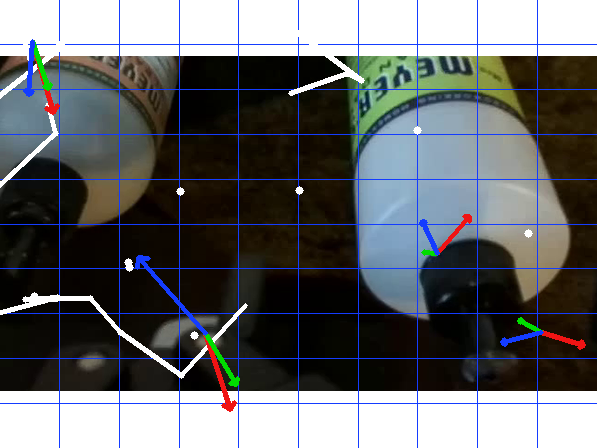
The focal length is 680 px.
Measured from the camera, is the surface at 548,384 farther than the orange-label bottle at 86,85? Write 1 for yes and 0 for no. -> 1
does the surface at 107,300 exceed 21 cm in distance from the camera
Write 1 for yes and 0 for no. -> 1
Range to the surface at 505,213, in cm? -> approximately 18.9 cm
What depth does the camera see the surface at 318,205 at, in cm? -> approximately 42.4 cm
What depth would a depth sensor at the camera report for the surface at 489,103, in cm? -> approximately 21.3 cm
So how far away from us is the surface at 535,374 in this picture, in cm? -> approximately 54.7 cm
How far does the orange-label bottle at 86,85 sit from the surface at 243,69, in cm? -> approximately 12.8 cm
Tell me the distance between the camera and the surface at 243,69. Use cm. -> approximately 35.7 cm
